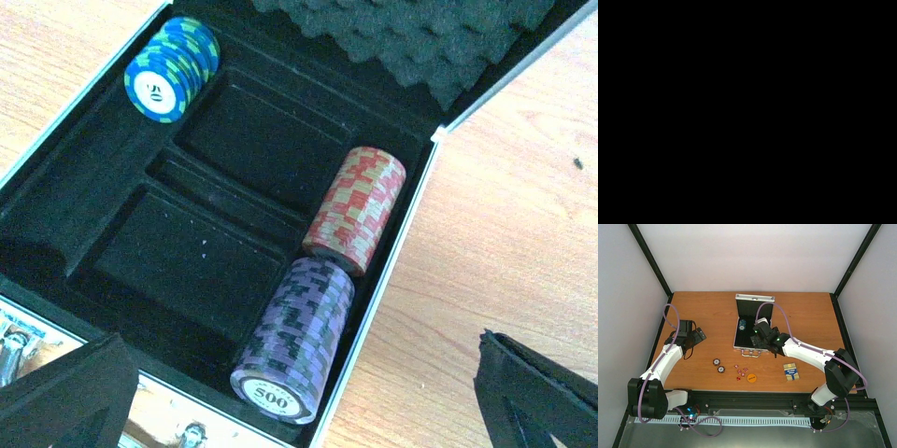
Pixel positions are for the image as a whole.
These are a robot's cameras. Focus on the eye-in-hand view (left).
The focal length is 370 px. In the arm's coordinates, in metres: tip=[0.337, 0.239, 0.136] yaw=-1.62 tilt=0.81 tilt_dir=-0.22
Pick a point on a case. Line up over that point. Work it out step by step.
Case: pixel (178, 253)
Spot straight below the gripper: (275, 352)
Error right in the image ~ -0.054 m
Error up in the image ~ 0.054 m
Image right, in the arm's axes = (cos(yaw), sin(yaw)) = (cos(-1.62), sin(-1.62)) = (-0.049, -0.999)
Image up, in the arm's axes = (-sin(yaw), cos(yaw)) = (0.999, -0.049)
Move = error right * image right + error up * image up = -0.054 * (-0.049, -0.999) + 0.054 * (0.999, -0.049) = (0.057, 0.051) m
Target = tip + move = (0.337, 0.239) + (0.057, 0.051) = (0.394, 0.290) m
Distance to move = sqrt(0.057**2 + 0.051**2) = 0.076 m
Lined up to begin with (within 0.02 m)? 0.076 >= 0.02, so no
